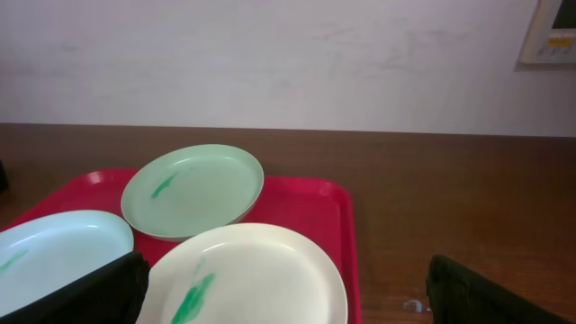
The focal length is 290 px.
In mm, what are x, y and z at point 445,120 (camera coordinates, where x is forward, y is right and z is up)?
(570, 313, 80)

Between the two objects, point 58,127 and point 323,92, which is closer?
point 323,92

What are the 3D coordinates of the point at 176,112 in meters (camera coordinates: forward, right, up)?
(0.638, -0.238, 0.107)

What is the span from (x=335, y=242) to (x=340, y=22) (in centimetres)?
38.5

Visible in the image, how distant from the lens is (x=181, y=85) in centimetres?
60.7

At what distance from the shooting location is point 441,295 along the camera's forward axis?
0.282 feet

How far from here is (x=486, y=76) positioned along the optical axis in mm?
521

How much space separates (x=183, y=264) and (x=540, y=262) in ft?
1.213

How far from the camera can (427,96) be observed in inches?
21.78

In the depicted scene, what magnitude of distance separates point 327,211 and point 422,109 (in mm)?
324

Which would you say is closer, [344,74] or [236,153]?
[236,153]

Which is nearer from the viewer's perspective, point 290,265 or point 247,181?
point 290,265

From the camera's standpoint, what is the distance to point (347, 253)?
313 mm

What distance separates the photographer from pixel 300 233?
1.148 ft

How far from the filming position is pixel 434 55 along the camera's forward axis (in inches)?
20.37

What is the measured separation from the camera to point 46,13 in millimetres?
571

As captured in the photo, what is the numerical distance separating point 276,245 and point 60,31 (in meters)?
0.626

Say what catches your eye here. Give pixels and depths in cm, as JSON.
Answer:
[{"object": "mint plate", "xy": [194, 188], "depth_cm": 42.0}, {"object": "white plate", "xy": [252, 269], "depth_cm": 30.1}]
